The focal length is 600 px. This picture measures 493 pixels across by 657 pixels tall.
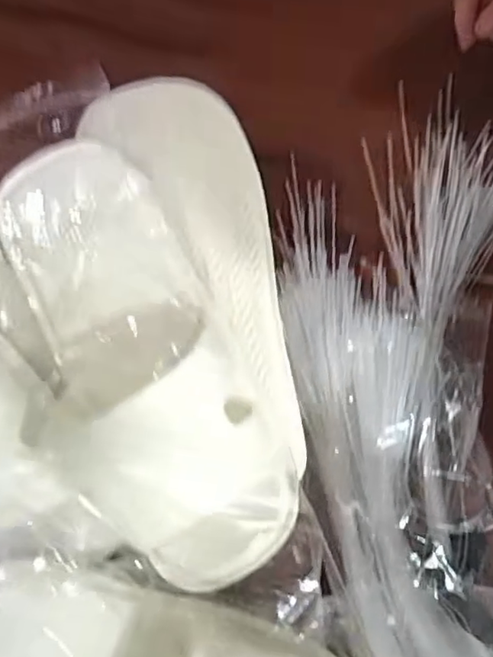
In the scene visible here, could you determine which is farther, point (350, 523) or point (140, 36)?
point (140, 36)

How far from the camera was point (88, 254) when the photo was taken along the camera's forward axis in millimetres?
362

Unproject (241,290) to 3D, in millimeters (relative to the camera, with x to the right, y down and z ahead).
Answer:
(-3, -24, 384)

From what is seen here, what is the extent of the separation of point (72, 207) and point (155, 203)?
0.048 meters

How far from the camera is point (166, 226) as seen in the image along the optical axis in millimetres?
369

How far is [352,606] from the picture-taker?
36.2 cm

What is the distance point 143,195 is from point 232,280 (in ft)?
0.240

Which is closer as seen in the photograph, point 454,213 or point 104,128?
point 104,128

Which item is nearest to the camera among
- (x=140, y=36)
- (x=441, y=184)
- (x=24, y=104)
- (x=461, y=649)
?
(x=461, y=649)

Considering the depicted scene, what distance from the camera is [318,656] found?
363mm

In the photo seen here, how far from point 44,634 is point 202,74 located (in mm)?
408

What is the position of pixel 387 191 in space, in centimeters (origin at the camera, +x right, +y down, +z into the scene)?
(9.9, -9.6, 42.5)

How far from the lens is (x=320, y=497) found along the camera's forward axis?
0.373 m

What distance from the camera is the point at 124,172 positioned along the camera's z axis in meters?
0.367

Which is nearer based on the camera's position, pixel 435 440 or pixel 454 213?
pixel 435 440

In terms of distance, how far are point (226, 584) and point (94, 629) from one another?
84 millimetres

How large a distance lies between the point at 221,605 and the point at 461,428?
0.190 m

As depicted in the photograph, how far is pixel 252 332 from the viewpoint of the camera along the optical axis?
38.3 centimetres

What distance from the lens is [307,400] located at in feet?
1.274

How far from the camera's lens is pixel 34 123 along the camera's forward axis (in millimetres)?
383

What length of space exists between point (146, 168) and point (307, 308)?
138 millimetres

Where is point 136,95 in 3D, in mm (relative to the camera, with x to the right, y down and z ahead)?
(-67, -142, 384)

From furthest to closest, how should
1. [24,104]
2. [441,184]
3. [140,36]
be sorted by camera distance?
1. [140,36]
2. [441,184]
3. [24,104]
